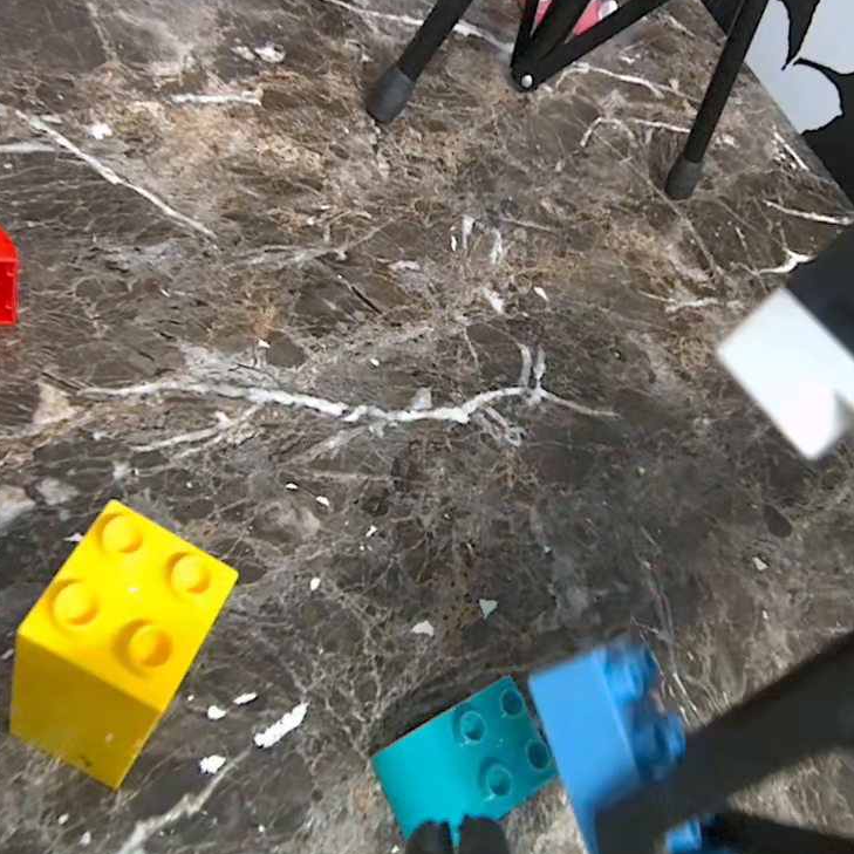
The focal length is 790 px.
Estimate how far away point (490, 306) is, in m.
0.374
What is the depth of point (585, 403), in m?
0.369
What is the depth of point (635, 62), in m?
0.577
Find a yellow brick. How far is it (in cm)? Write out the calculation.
Location: (114, 630)
Endpoints: (38, 602), (179, 683)
Span in the image = sqrt((179 - 38)^2 + (683 - 602)^2) = 163 px
Physical span ≈ 3.1 cm
Distance from the camera = focal length * physical span / span in the image = 790 * 3.1 / 163 = 15.0 cm
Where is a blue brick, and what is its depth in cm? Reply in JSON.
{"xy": [465, 767], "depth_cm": 23.5}
